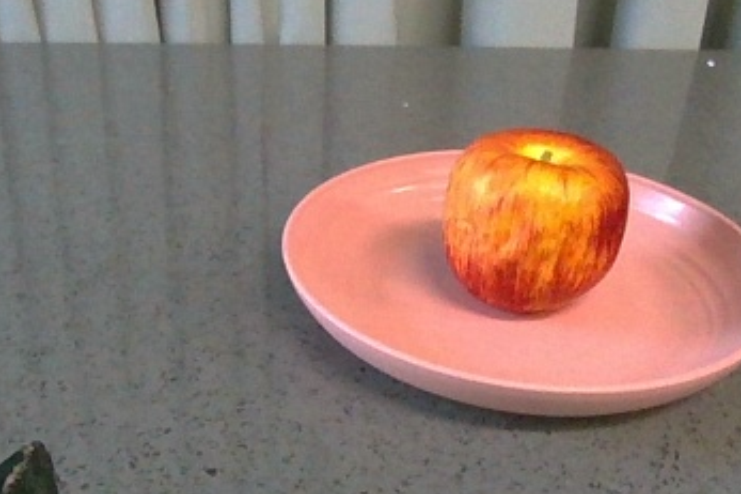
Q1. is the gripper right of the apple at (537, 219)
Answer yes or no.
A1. no

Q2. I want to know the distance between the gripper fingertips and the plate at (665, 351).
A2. 24.5 cm

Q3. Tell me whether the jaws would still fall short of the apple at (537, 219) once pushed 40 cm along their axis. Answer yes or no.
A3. no

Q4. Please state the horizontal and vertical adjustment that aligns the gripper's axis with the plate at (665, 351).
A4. 11.9 cm to the right, 11.3 cm down

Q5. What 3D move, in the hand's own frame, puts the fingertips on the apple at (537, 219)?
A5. 6.7 cm to the right, 6.4 cm down, 19.3 cm forward

